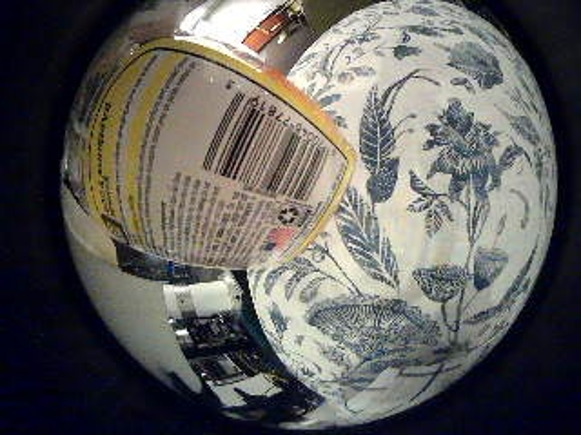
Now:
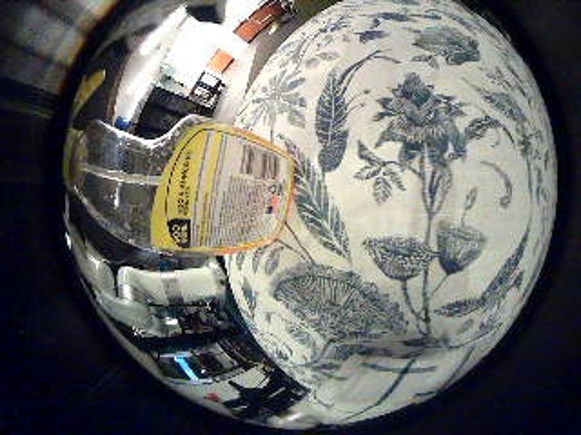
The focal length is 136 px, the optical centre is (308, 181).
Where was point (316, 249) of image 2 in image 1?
[363, 279]
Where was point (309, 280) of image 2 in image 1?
[354, 309]
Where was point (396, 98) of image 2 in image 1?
[443, 126]
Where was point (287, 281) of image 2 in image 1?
[328, 310]
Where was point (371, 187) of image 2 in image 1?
[423, 220]
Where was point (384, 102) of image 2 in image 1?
[432, 129]
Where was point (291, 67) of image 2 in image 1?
[321, 81]
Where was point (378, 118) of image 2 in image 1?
[428, 147]
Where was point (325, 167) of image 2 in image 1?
[375, 197]
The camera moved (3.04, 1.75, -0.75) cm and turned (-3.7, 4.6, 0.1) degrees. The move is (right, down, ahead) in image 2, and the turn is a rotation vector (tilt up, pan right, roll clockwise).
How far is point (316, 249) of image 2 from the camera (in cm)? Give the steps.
In image 1: (363, 279)
Lens distortion: too large to triangulate
Depth by eye: about 10.4 cm
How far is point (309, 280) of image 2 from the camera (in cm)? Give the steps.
In image 1: (354, 309)
Lens distortion: too large to triangulate
Depth by eye: about 10.2 cm
